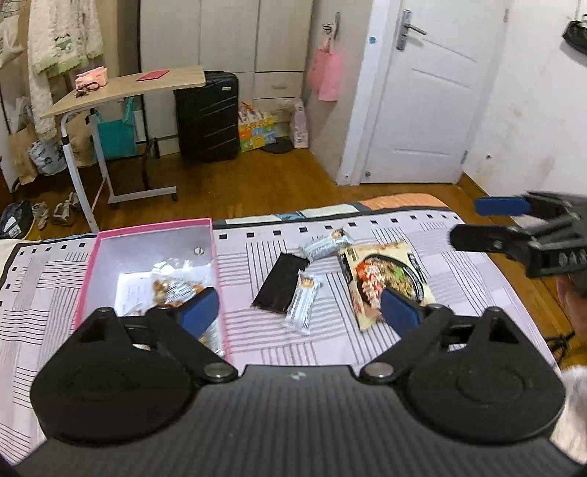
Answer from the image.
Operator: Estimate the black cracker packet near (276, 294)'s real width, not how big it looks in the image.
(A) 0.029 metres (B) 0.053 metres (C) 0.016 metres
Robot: (B) 0.053 metres
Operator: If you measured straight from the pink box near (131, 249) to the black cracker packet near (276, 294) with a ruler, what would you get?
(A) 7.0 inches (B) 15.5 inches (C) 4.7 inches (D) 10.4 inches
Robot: (D) 10.4 inches
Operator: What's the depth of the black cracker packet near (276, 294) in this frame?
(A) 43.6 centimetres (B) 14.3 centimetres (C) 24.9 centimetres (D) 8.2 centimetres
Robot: (A) 43.6 centimetres
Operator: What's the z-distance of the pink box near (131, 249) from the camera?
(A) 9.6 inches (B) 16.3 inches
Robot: (B) 16.3 inches
